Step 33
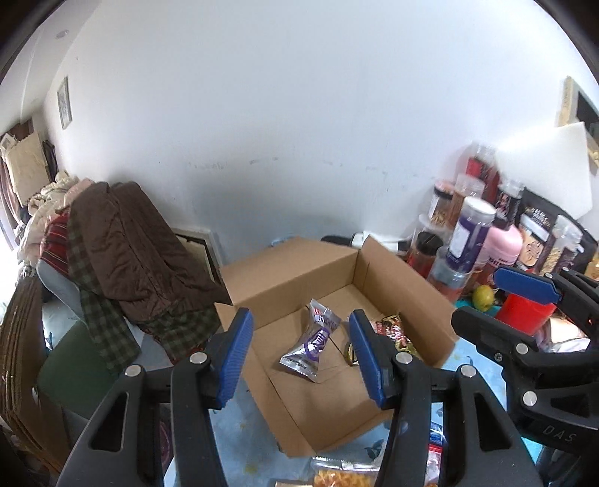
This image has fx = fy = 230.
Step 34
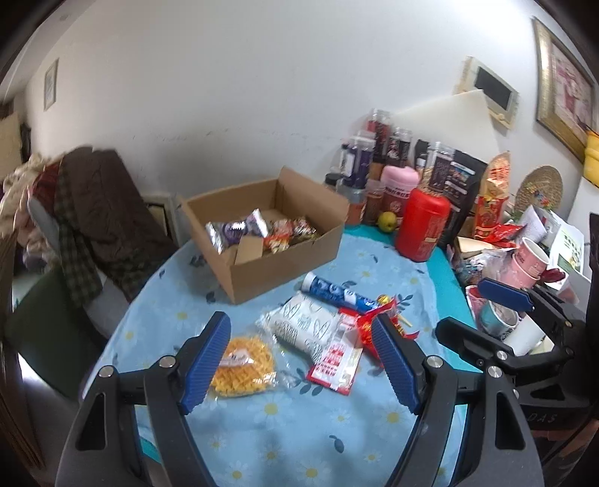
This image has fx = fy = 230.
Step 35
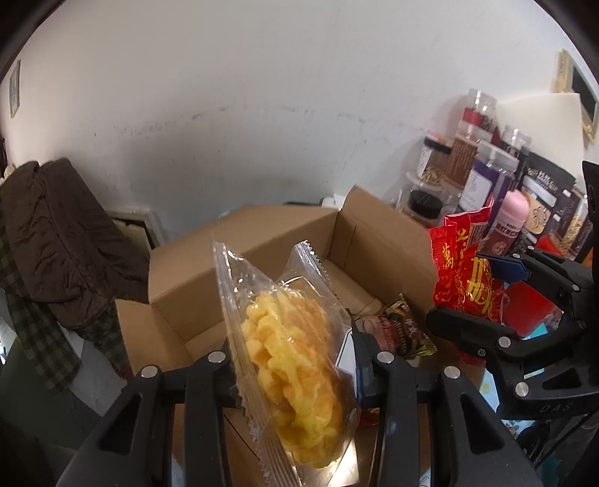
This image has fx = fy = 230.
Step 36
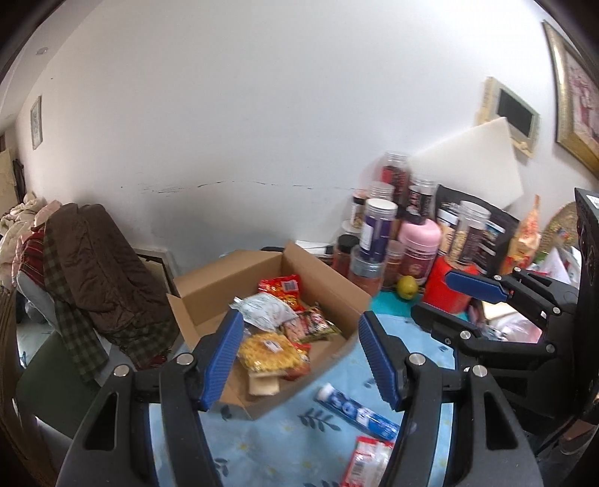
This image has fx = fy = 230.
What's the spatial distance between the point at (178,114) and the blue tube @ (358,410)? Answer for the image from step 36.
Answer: approx 833 mm
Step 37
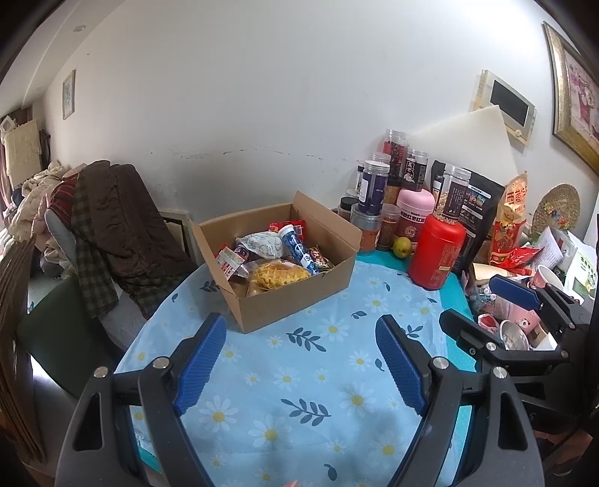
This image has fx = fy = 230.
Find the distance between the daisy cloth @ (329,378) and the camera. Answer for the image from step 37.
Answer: About 293 mm from the camera.
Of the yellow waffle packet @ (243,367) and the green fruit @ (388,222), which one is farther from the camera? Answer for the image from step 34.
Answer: The green fruit is further away.
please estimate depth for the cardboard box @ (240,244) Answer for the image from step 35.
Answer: 225 mm.
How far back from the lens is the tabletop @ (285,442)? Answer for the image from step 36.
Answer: Somewhere near 249 mm.
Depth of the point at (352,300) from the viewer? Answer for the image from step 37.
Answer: It's 426 mm away.
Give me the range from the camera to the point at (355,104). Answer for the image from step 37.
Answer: 541 mm.
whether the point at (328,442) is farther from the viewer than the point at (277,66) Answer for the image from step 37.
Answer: no
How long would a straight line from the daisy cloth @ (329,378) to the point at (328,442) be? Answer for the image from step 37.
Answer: 99 mm or so.
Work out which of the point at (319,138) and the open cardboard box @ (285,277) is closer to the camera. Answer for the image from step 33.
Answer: the open cardboard box @ (285,277)
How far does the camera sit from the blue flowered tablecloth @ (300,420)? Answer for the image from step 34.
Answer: Close to 216 mm.
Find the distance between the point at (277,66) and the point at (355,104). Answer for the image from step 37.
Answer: About 266 mm, straight-line.
